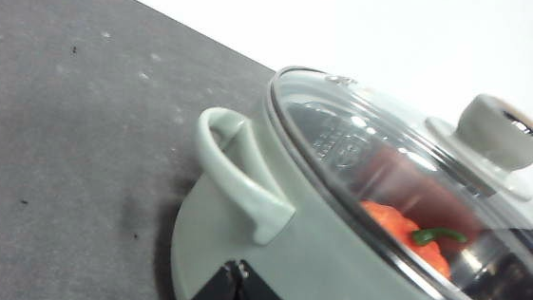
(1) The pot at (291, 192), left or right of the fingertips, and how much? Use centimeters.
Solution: Approximately 2.5cm right.
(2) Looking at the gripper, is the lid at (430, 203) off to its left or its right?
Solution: From what I can see, right.
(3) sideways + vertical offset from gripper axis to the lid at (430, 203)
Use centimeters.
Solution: Move the gripper 14.6cm right and 5.4cm down.
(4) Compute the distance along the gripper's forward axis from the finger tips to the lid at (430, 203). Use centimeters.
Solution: Around 18.6cm to go.
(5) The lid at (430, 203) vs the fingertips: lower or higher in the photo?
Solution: In the photo, the lid at (430, 203) appears higher than the fingertips.
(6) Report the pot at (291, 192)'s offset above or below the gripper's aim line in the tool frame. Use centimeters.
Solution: A correction of 0.2cm up.
